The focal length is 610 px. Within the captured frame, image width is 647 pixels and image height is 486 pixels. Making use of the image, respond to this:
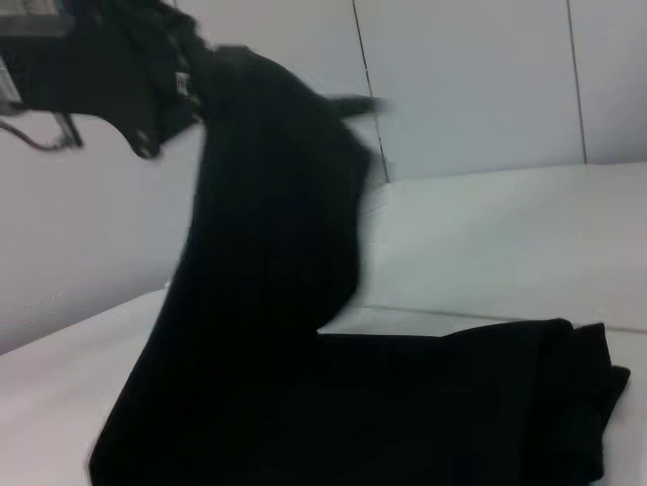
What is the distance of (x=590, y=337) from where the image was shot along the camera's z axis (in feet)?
1.419

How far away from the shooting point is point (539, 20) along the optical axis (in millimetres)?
1002

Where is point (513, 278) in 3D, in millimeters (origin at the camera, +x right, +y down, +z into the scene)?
(180, 34, 605)

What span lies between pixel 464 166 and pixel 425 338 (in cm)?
75.4

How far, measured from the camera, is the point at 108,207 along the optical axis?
0.915m

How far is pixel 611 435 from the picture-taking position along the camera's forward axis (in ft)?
1.102

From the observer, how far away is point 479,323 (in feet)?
1.709

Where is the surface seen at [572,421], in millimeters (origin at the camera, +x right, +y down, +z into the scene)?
(137, 100, 349)

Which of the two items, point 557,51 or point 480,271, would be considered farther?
point 557,51

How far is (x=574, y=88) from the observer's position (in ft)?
3.294

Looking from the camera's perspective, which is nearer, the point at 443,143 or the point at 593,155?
the point at 593,155

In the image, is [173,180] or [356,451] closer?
[356,451]

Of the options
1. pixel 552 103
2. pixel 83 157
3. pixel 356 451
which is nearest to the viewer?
pixel 356 451

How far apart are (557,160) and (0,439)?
0.919 m

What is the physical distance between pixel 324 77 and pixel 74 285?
1.935 feet

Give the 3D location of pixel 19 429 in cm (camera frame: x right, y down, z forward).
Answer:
(-26.6, 15.9, 53.0)

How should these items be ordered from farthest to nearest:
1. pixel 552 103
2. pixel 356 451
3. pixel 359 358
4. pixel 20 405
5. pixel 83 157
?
pixel 552 103, pixel 83 157, pixel 20 405, pixel 359 358, pixel 356 451

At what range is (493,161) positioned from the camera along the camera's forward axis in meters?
1.142

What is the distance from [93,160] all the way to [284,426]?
0.623 meters

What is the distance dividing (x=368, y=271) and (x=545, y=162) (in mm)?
506

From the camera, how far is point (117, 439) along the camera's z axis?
40.3 cm

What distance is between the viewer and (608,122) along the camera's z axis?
0.983 m

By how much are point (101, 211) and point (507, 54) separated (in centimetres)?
71.3
